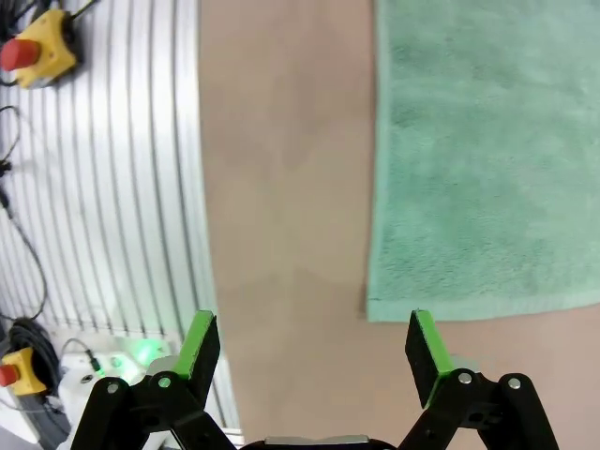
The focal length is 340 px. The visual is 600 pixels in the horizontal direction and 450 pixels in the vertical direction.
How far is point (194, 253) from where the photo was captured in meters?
0.38

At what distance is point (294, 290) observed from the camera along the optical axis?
9.23 inches

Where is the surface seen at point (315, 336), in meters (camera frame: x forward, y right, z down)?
(0.244, 0.010, 0.078)

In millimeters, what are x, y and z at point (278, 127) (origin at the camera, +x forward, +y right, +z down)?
(204, -15, -65)

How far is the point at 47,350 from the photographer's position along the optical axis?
1.423ft

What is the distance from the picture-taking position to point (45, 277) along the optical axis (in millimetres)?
414

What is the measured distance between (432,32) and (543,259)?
0.19 meters

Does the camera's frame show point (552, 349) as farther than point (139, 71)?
No

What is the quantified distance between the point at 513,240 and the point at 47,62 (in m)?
0.49

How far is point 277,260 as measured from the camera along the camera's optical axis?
229 millimetres

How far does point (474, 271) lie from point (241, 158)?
181 millimetres

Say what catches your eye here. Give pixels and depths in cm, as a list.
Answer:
- towel (487, 150): 19.9 cm

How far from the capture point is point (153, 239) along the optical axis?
382mm

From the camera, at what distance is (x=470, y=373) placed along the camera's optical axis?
9.2cm

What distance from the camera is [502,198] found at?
207 millimetres

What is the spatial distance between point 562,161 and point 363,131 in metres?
0.16

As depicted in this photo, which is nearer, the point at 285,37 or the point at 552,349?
the point at 285,37

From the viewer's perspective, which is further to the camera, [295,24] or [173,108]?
[173,108]
